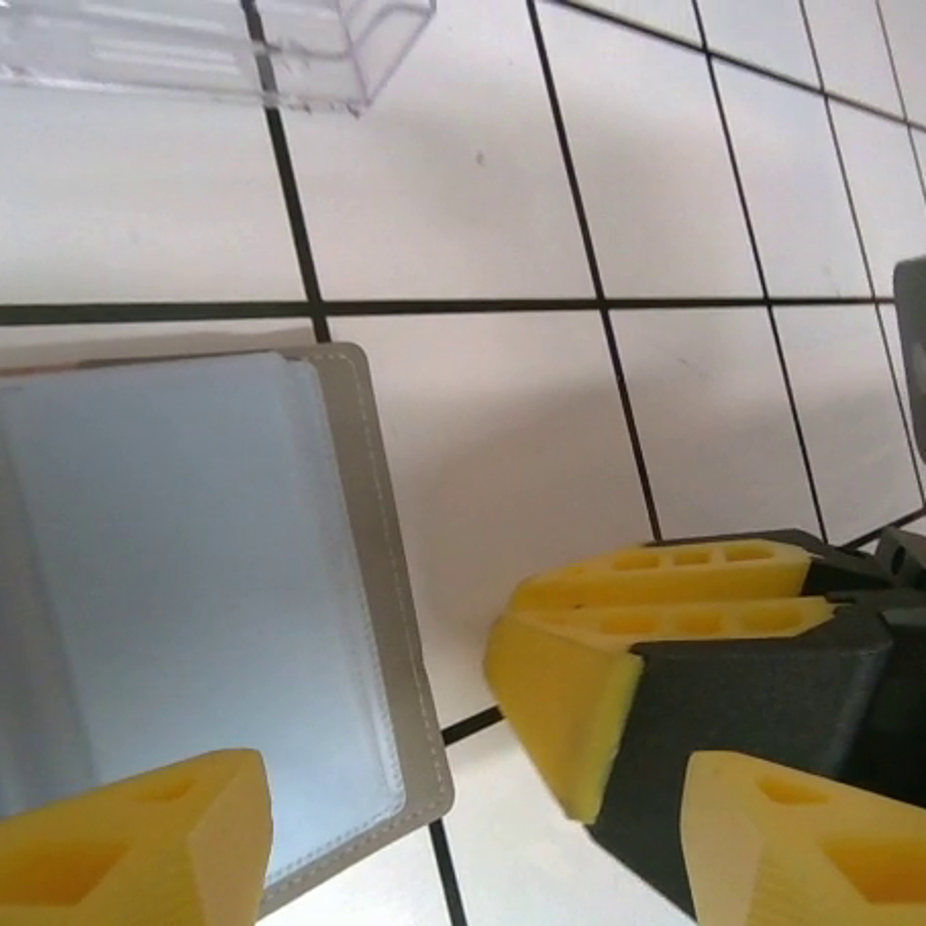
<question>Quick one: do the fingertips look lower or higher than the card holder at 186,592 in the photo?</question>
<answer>Lower.</answer>
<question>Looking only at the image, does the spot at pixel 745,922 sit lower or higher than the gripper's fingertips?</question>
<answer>Lower.</answer>
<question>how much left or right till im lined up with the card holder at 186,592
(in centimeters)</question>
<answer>Left by 5.1 centimeters.</answer>
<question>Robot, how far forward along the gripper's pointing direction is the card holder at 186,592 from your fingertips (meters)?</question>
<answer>0.050 meters.</answer>
